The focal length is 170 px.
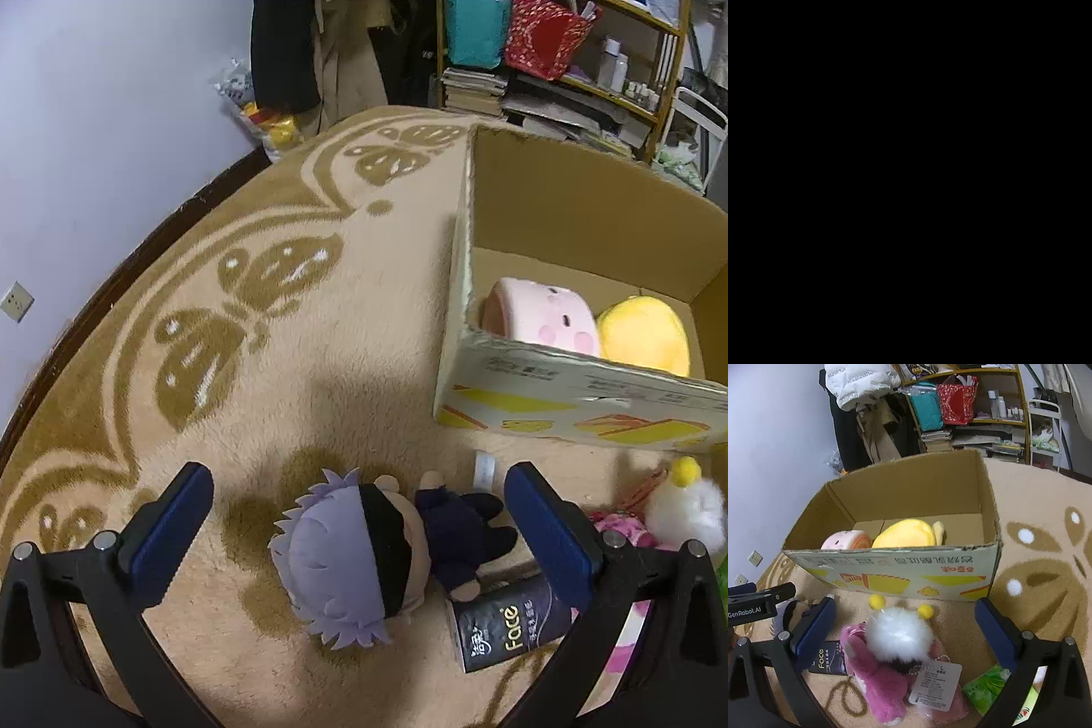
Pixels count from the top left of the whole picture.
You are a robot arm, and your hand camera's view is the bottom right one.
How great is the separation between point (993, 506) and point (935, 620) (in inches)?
5.42

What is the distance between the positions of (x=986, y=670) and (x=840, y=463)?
1284 mm

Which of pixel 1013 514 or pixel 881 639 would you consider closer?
pixel 881 639

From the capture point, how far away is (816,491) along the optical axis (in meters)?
1.09

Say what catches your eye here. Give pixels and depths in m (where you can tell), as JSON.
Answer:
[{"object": "green pack", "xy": [986, 689]}, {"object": "cardboard box", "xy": [894, 571], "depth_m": 0.150}, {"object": "black tissue pack", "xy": [827, 660], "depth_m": 0.158}, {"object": "paper tag", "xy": [935, 683], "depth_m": 0.123}, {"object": "cluttered shelf", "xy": [976, 414], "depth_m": 0.753}]

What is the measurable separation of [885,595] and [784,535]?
1154 mm

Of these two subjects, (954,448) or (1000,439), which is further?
(954,448)

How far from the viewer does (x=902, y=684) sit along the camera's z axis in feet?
0.39

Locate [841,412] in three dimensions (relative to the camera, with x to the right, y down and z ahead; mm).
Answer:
(-417, -835, 772)

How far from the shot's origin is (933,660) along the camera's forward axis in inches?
5.42

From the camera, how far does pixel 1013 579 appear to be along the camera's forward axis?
181 mm

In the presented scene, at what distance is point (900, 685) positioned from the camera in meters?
0.12

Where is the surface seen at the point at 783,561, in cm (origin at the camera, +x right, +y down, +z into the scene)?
(-34.0, 4.1, 37.1)

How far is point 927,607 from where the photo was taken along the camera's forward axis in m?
0.16

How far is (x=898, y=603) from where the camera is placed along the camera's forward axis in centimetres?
21.2

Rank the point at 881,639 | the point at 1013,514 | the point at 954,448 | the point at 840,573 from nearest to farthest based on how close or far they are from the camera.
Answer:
the point at 881,639 → the point at 840,573 → the point at 1013,514 → the point at 954,448

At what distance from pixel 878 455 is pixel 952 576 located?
1.17 metres

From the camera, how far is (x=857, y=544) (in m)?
0.22
